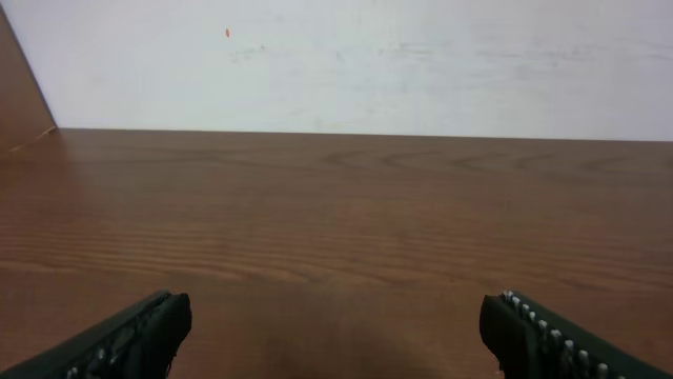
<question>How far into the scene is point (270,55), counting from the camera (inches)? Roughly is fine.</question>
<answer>22</answer>
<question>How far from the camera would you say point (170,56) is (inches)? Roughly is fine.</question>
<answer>22</answer>
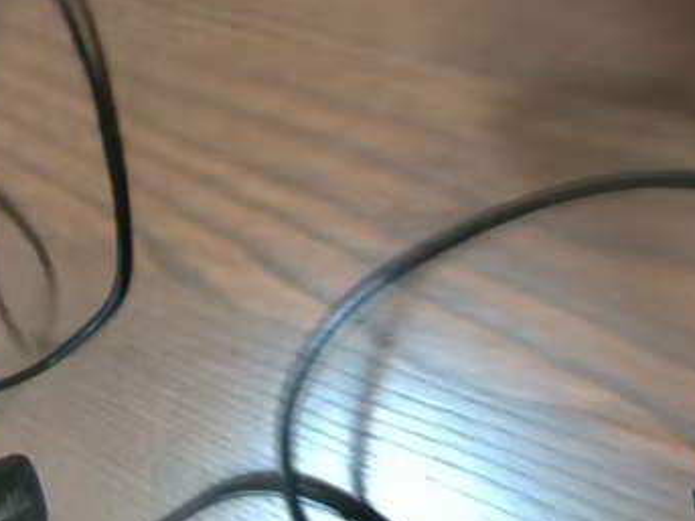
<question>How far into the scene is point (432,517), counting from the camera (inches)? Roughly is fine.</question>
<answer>8</answer>
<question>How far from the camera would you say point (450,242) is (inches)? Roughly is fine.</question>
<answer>8</answer>
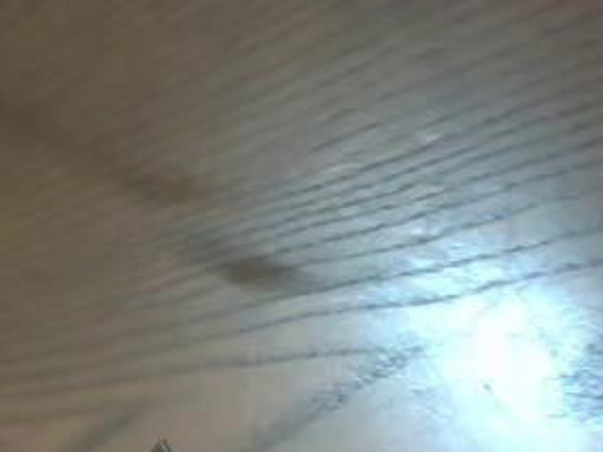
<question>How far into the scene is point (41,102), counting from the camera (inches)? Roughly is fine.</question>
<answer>9</answer>
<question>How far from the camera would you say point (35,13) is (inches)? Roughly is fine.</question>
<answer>8</answer>
